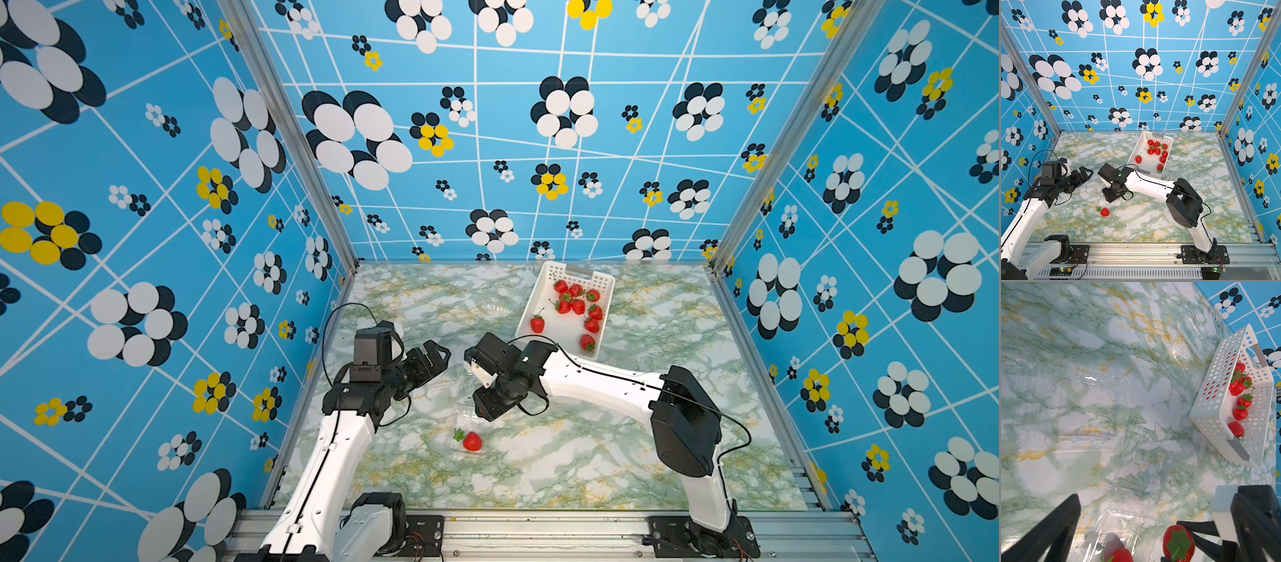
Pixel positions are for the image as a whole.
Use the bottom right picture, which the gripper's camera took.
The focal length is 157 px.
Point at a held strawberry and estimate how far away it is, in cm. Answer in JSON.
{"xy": [1178, 546], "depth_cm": 18.2}
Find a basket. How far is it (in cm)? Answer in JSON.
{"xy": [1209, 408], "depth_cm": 31.5}
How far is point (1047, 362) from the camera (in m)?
0.20
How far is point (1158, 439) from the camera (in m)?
0.30
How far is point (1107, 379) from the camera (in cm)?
24.8
